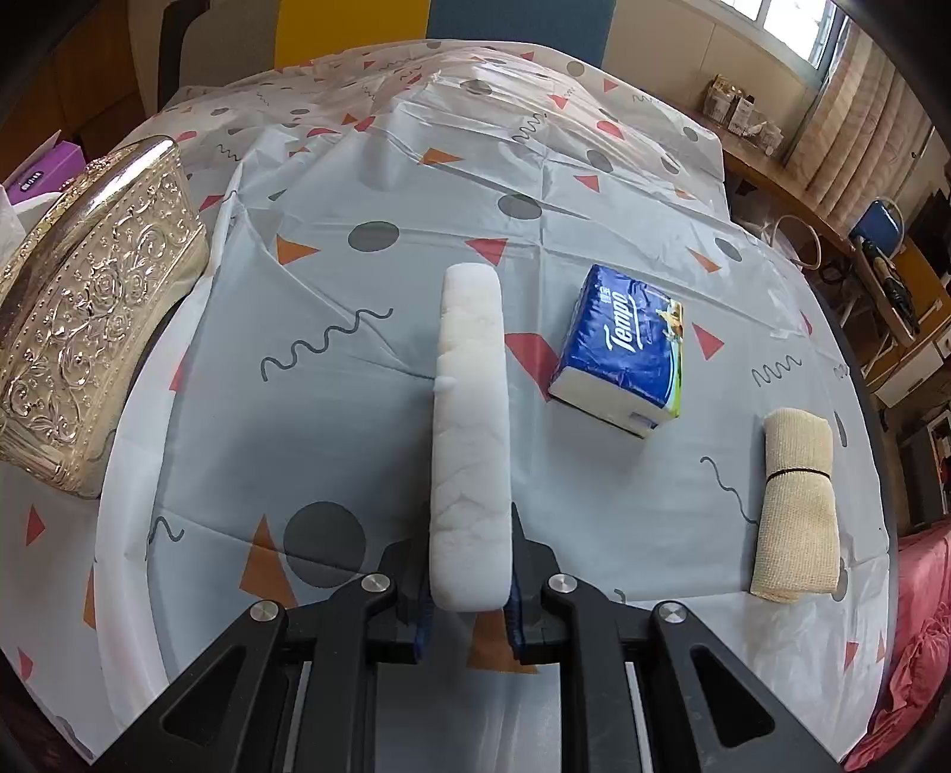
The blue tissue pack at column 624, row 350 from the long white sponge at column 470, row 417, distance, in centimetres? Just the number. -> 8.4
Work out how far the long white sponge is from the camera's viewpoint. Report lengths in centimetres. Just the number. -> 8.8
How much is the width of the long white sponge, in centimetres? Just the number. -> 1.9
please estimate depth for the blue tissue pack
Report lengths in centimetres. Just the number. -> 13.7
